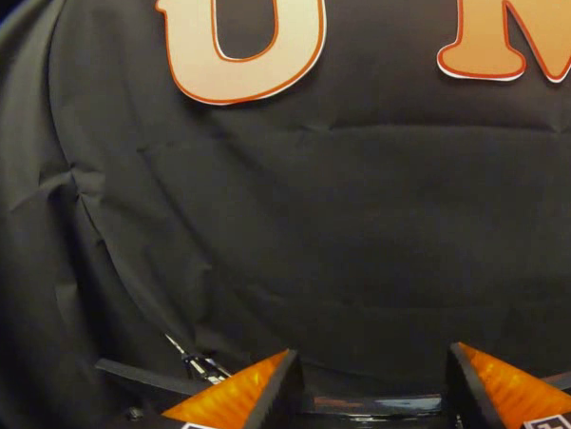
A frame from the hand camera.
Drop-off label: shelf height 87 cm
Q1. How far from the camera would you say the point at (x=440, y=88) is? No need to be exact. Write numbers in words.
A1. Thirty-one centimetres.

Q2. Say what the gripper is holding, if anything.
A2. Nothing

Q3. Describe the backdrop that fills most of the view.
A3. Wrinkled black fabric

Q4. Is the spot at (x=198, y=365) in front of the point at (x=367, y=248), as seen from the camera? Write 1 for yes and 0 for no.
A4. 0

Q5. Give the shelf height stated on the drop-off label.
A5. 87 cm

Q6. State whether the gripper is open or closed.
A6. Open

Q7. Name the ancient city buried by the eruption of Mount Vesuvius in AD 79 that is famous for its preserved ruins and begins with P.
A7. Pompeii

